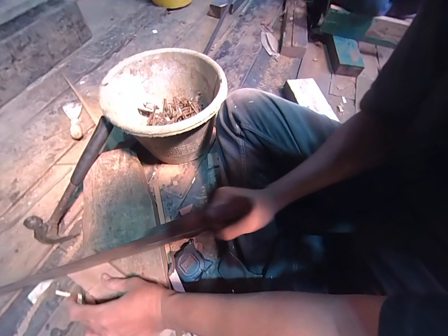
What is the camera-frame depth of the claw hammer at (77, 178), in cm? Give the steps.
Edges: (113, 125), (33, 234)
Physical size across the line of sight ≈ 31.5 cm
Size in pixels = √((113 − 33)² + (234 − 125)²) = 135 px
Focal length ≈ 190 px
Depth = focal length × physical size / size in pixels = 190 × 31.5 / 135 = 44.3 cm
